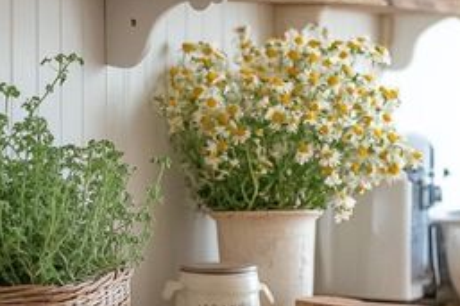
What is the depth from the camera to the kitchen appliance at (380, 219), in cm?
315.6
